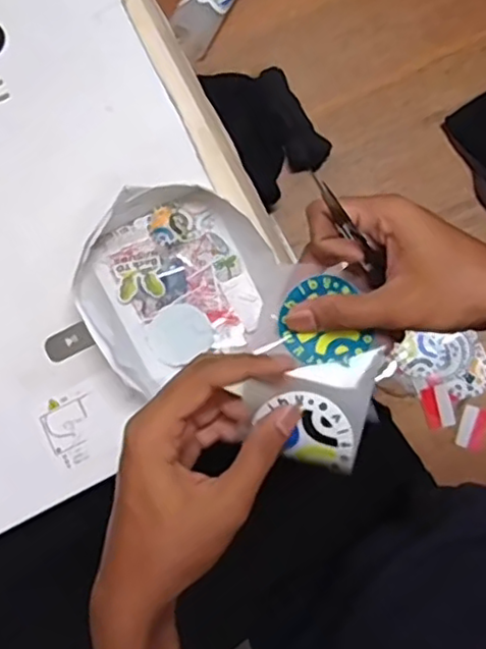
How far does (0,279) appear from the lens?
0.611m

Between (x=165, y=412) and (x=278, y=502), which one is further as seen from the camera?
(x=278, y=502)

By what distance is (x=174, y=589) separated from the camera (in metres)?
0.346

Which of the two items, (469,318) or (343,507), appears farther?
(343,507)

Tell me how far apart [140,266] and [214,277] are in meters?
0.066

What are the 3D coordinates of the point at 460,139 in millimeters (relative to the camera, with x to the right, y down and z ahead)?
(252, -216, 753)

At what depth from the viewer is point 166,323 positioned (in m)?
0.584

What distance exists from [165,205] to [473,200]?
386 millimetres

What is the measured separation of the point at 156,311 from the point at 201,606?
0.321 m

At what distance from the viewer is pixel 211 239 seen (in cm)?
59.6

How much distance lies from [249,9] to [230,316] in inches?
17.93

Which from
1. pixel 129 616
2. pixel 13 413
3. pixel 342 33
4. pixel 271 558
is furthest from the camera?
pixel 342 33

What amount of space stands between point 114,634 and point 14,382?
296 millimetres

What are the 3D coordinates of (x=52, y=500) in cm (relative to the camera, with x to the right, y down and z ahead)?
(-16.2, 14.9, 57.7)

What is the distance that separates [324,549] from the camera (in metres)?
0.719

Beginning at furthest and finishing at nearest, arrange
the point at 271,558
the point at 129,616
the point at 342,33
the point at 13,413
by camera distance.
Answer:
the point at 342,33
the point at 271,558
the point at 13,413
the point at 129,616

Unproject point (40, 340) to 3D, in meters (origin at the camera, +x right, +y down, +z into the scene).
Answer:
(-0.180, 0.014, 0.597)

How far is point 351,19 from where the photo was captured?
0.802 meters

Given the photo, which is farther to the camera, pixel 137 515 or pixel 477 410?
pixel 477 410

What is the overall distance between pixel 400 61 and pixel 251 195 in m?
0.324

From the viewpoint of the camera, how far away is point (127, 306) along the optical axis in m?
0.584

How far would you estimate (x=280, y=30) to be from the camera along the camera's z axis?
814 millimetres

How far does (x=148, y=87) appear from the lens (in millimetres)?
620
